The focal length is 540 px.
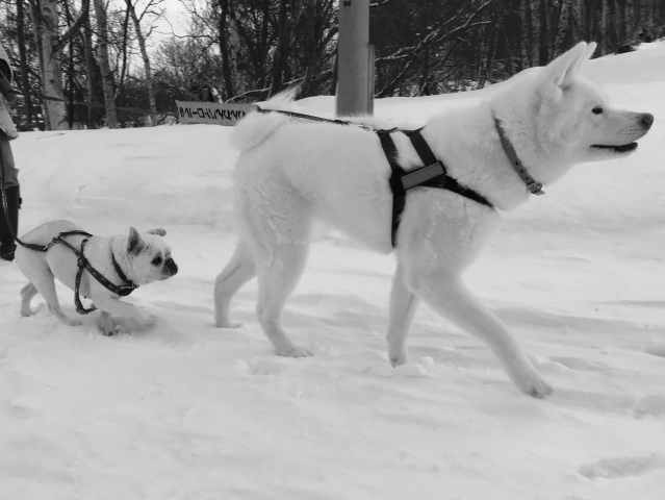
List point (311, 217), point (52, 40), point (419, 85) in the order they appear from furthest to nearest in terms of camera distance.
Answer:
point (419, 85) → point (52, 40) → point (311, 217)

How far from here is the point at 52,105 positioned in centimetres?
1305

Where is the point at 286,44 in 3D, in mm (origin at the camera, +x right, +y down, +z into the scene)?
(-1213, -5443, 14180)

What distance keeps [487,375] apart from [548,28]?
21611mm

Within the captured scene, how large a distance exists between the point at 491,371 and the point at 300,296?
5.42 feet

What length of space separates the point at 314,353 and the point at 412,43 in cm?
1360

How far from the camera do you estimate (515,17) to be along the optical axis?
18.8 m

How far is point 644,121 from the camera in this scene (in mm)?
2357

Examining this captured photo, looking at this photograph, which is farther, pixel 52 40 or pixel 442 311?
pixel 52 40

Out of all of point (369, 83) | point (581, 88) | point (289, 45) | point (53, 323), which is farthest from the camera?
point (289, 45)

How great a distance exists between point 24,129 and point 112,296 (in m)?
21.1

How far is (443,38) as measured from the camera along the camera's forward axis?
572 inches

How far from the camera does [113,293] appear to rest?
3.31m

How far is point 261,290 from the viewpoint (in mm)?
2953

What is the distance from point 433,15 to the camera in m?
14.9

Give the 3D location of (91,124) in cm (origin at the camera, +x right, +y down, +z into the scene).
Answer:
(-874, -454, 1939)

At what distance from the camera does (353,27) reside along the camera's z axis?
5.45 metres

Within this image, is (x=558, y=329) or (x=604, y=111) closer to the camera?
(x=604, y=111)

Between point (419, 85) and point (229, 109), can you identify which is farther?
point (419, 85)

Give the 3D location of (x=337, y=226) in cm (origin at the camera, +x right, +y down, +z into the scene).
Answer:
(3, -12, 280)

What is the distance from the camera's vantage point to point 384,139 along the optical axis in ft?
8.57

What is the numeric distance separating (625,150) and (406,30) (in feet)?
44.6

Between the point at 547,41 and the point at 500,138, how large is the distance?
20.6 metres
